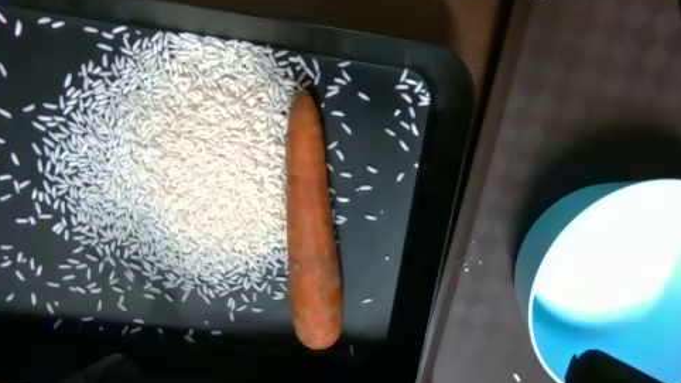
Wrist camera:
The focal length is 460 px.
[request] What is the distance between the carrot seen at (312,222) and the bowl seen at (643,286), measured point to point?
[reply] Around 7.9 inches.
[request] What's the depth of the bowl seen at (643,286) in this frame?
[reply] Roughly 10.4 inches.
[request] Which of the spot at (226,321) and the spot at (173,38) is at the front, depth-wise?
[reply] The spot at (173,38) is closest.
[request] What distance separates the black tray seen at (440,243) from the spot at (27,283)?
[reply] approx 8.7 inches
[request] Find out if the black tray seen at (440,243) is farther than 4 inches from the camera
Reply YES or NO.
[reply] YES.
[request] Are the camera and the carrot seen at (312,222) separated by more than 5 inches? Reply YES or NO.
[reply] YES.
